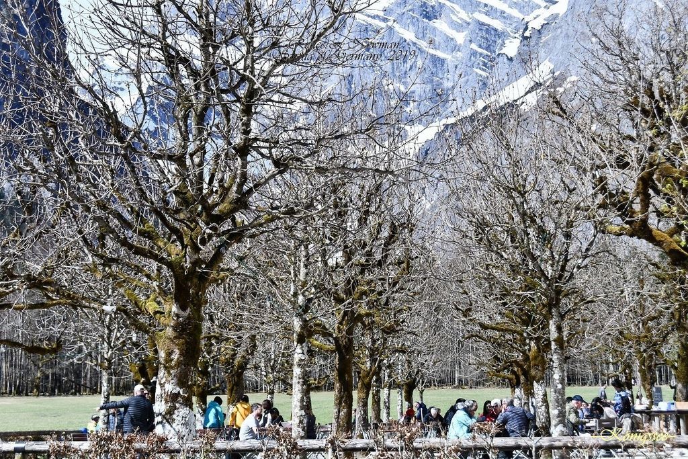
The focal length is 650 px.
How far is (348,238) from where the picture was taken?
14.7 metres

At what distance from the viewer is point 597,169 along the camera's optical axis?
13742mm

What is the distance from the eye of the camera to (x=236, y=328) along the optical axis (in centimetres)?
2123

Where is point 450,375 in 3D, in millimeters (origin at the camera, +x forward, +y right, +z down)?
(79625, 13067, 17889)

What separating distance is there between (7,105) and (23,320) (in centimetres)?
2193

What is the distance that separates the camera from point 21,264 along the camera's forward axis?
13.2 meters

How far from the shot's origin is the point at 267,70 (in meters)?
8.98

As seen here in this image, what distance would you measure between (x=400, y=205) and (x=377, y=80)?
23.0 ft

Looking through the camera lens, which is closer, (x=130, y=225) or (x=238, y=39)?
(x=130, y=225)

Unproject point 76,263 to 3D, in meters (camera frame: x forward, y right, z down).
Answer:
(11.47, -4.73, 0.61)

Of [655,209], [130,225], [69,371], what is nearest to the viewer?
[130,225]

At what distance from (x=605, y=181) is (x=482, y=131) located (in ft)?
12.9

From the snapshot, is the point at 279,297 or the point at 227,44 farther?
the point at 279,297

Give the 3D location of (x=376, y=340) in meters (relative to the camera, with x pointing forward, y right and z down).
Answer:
(20.56, 1.03, 3.51)

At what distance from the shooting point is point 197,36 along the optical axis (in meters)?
9.54

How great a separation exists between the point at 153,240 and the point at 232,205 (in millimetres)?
1182

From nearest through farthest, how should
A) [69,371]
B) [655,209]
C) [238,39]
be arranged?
[238,39] < [655,209] < [69,371]

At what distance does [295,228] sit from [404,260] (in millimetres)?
6543

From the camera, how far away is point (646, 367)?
109 feet

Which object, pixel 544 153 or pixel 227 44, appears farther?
pixel 544 153

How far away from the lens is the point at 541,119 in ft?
53.4

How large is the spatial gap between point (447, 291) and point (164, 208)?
1664 centimetres

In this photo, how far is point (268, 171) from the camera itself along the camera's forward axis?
9672 millimetres
